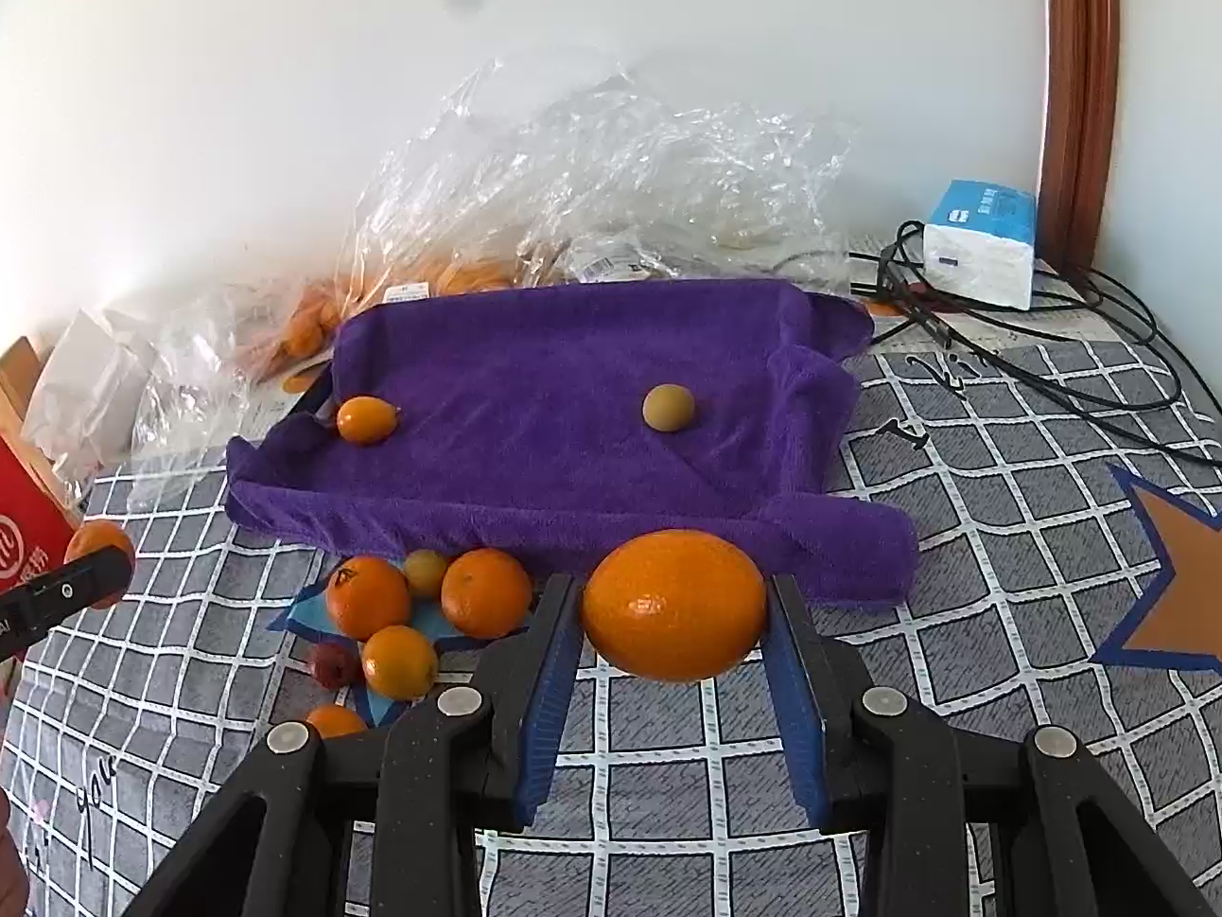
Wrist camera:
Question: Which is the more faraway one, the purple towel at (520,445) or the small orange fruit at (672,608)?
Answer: purple towel

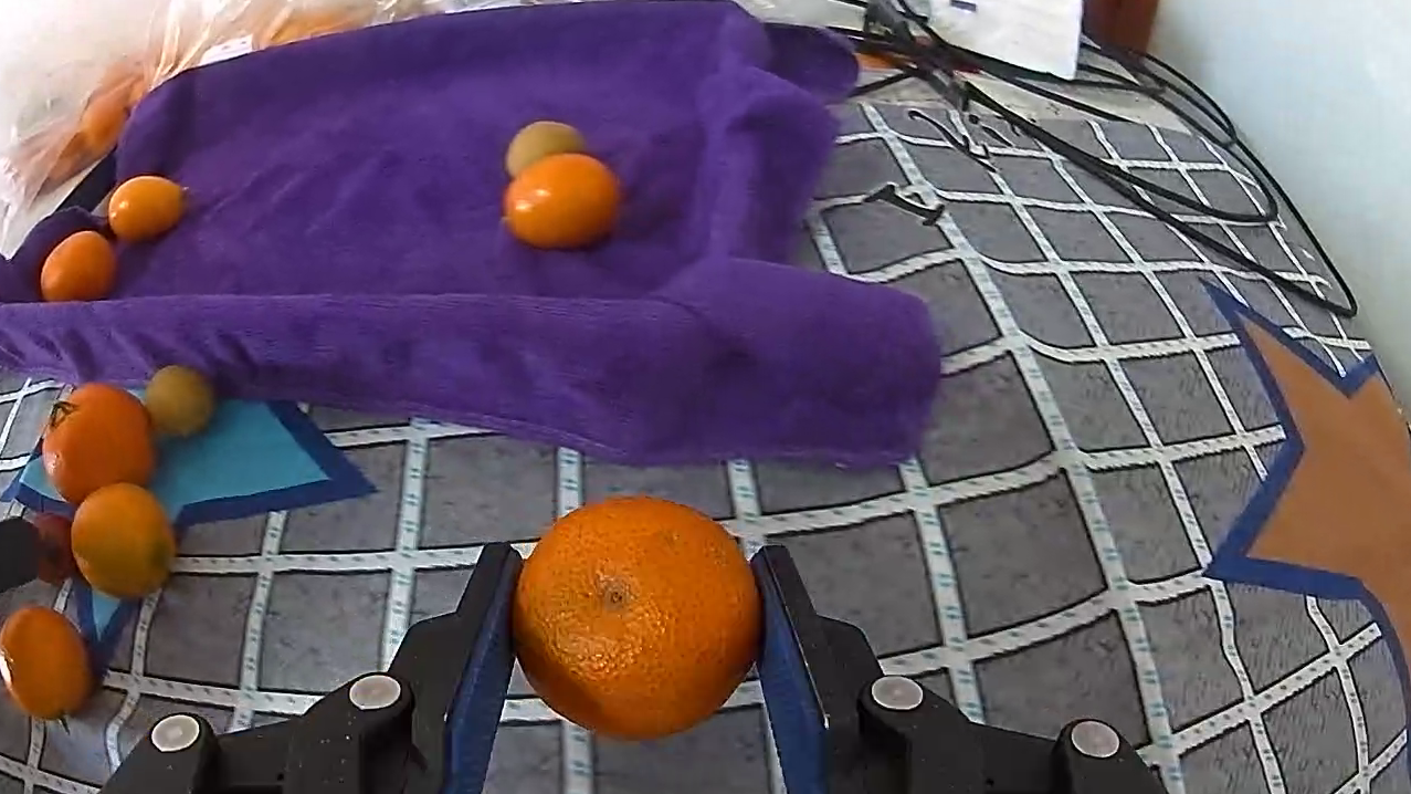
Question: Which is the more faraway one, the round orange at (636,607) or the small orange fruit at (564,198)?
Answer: small orange fruit

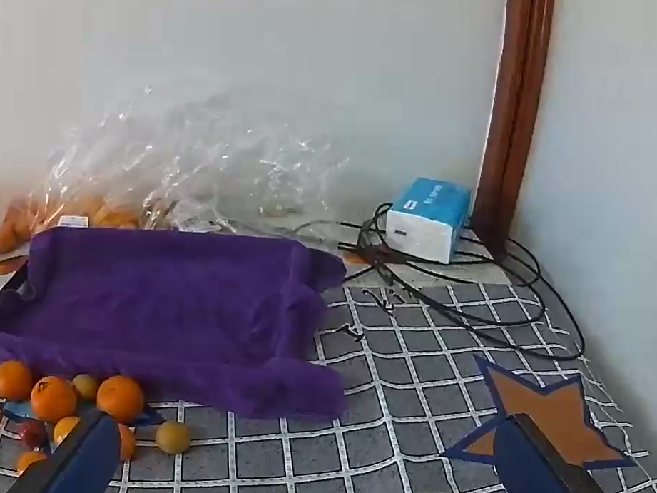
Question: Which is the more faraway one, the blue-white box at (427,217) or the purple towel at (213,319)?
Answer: blue-white box

